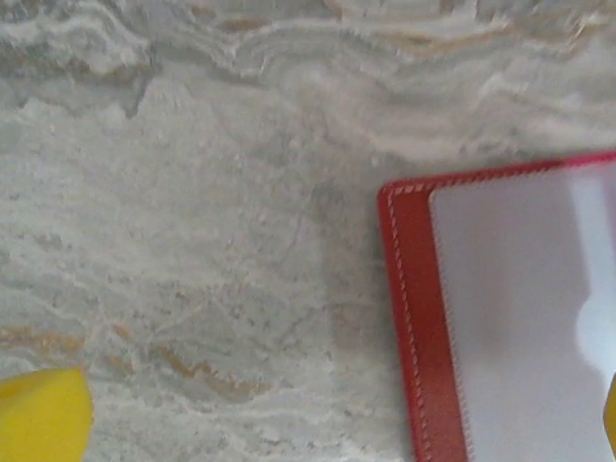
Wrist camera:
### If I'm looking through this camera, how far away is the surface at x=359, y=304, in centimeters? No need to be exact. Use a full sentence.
The camera is separated from the surface at x=359, y=304 by 15 centimeters.

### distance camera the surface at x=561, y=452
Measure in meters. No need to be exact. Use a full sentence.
Relative to the camera, the surface at x=561, y=452 sits at a depth of 0.16 meters.

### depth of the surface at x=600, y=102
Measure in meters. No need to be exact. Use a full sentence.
Seen from the camera, the surface at x=600, y=102 lies at a depth of 0.16 meters.

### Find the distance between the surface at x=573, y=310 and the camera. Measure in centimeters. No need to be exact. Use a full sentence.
The surface at x=573, y=310 is at a depth of 16 centimeters.

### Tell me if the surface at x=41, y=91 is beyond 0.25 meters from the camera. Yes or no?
no

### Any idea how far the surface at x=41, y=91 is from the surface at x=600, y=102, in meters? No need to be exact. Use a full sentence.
In the real scene, the surface at x=41, y=91 and the surface at x=600, y=102 are separated by 0.17 meters, point to point.

